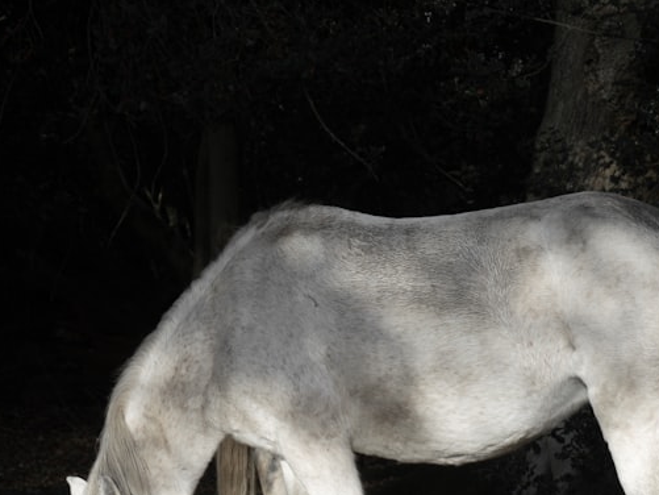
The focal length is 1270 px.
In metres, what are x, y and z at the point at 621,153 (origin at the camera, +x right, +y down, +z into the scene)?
(1.78, -0.57, 7.77)

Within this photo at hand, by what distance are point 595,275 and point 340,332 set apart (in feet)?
3.94

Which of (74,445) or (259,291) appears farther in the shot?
(74,445)

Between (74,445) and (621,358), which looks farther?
(74,445)

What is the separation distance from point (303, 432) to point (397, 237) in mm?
1033

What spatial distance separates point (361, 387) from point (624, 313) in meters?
1.25

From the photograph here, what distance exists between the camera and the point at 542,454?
27.4 ft

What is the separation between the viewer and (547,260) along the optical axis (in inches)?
231

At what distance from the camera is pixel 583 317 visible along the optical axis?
5.78 m

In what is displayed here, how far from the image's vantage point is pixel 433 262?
5972mm

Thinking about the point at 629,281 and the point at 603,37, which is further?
the point at 603,37

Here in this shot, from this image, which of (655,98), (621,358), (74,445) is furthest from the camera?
(74,445)

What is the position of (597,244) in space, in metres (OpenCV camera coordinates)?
(1.24, -0.02, 5.84)

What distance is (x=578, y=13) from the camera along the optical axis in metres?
8.44

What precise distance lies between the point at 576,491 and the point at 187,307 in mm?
3281

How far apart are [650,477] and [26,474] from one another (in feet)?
31.7

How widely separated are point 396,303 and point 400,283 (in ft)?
0.32

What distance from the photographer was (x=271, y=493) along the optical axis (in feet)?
22.7

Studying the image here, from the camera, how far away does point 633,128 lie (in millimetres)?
8217

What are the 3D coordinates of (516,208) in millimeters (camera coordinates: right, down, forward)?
(894, -185, 6094)

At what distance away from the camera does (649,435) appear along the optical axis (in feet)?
18.7

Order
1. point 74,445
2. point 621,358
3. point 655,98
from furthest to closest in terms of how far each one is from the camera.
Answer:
point 74,445 > point 655,98 > point 621,358

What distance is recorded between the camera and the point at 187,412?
6.07 meters
